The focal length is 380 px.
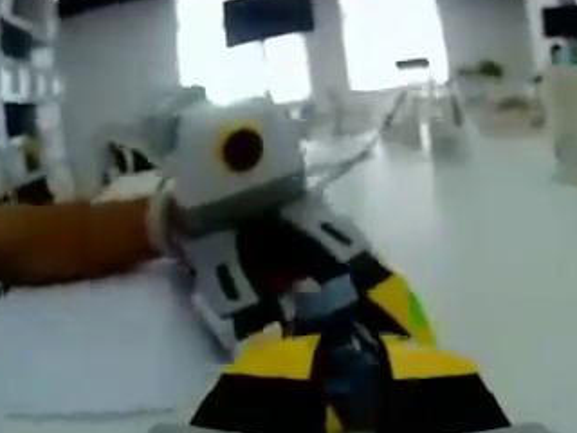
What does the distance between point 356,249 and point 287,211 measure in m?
0.049

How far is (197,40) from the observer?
417.8 cm

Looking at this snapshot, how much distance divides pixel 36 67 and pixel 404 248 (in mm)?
3468

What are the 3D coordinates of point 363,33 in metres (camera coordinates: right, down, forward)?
(0.936, -2.371, 4.513)

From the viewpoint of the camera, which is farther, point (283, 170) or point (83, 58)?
point (83, 58)

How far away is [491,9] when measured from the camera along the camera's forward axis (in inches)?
183.40

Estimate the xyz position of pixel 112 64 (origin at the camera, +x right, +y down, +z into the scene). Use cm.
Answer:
(-217.4, -172.4, 400.9)

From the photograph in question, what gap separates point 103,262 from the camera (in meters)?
0.324

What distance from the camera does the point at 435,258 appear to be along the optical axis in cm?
26.9

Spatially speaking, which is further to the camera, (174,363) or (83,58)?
(83,58)

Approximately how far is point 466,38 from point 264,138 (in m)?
5.757

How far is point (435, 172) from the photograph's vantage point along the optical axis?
516 mm

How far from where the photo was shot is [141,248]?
325 mm

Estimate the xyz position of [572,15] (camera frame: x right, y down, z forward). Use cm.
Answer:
(296.3, -206.2, 280.6)

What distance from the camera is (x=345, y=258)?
0.196 metres

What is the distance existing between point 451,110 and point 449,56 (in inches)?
198.42

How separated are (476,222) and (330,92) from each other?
454.5 centimetres

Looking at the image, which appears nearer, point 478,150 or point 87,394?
point 87,394

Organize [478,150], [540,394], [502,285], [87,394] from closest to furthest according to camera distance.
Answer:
[540,394] < [87,394] < [502,285] < [478,150]

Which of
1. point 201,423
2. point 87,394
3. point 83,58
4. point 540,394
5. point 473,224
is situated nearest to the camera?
point 201,423

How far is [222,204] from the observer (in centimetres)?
20.3

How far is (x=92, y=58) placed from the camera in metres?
3.928

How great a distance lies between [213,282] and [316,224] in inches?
2.62
